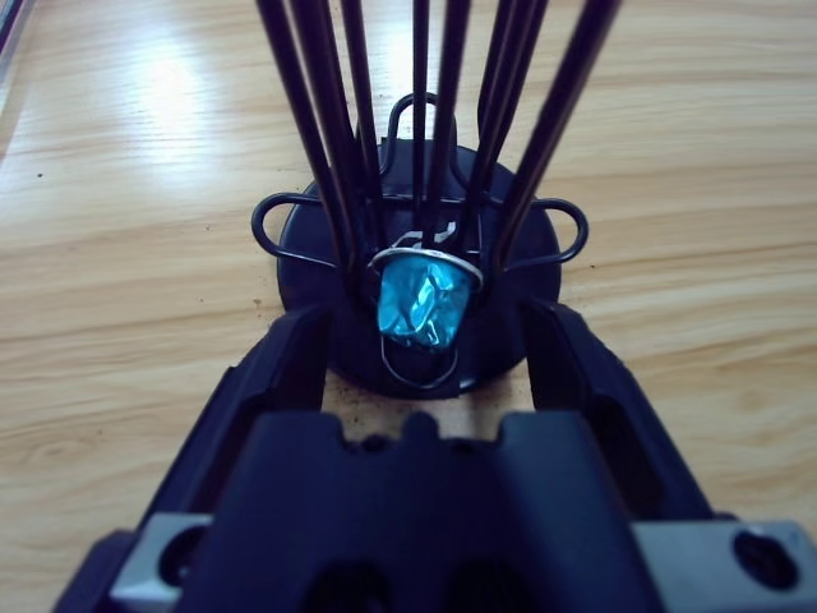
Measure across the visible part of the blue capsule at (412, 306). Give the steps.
Real span ≈ 2.9 cm
Opposite edges: (399, 342), (435, 251)
Span in pixels = sqrt((435 - 399)^2 + (342 - 251)^2) = 98 px
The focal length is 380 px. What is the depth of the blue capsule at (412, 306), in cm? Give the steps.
Depth = focal length * real span / span in pixels = 380 * 2.9 / 98 = 11.2 cm
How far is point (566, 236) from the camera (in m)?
0.162
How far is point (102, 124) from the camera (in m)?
0.169
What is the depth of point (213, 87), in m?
0.178
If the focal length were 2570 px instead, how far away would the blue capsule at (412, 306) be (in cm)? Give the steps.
Depth = focal length * real span / span in pixels = 2570 * 2.9 / 98 = 76.1 cm
